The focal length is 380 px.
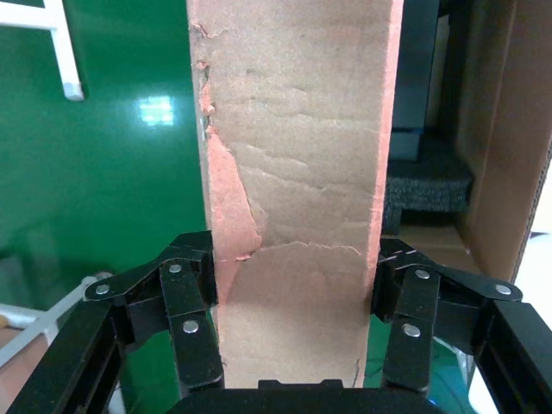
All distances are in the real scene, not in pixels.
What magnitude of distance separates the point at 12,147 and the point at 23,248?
0.553m

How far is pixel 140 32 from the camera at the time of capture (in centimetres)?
122.2

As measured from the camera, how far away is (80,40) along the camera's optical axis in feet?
4.181

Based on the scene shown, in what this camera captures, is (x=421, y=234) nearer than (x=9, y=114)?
Yes

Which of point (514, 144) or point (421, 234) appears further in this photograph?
point (421, 234)

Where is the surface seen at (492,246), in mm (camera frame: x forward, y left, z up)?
(395, -219, -40)

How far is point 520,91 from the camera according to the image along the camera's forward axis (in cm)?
35.5

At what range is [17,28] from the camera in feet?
4.296

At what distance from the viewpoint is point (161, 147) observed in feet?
4.562

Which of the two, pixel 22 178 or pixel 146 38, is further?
pixel 22 178

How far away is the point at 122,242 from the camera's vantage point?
1.631 meters

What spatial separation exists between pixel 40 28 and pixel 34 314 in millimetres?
990

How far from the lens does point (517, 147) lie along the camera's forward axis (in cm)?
35.2

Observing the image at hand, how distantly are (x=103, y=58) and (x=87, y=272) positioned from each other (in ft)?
3.357

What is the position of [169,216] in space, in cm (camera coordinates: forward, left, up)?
(151.8, 44.0, -3.7)

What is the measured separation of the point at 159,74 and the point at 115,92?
20.0cm

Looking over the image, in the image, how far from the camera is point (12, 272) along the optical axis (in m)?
1.895
